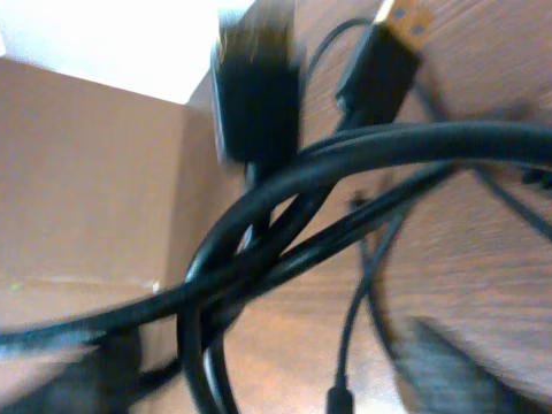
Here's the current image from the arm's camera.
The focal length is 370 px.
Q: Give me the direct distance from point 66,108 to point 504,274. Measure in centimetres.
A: 84.0 centimeters.
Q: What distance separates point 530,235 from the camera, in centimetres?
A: 16.0 centimeters.
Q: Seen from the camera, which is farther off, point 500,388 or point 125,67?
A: Point 125,67.
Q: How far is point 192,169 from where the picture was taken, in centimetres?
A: 72.5 centimeters.
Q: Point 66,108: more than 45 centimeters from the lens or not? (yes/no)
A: Yes.
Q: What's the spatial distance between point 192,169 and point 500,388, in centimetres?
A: 70.1 centimeters.
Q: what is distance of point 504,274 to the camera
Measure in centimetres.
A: 16.7 centimeters.
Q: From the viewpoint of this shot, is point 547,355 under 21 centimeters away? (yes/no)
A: Yes.
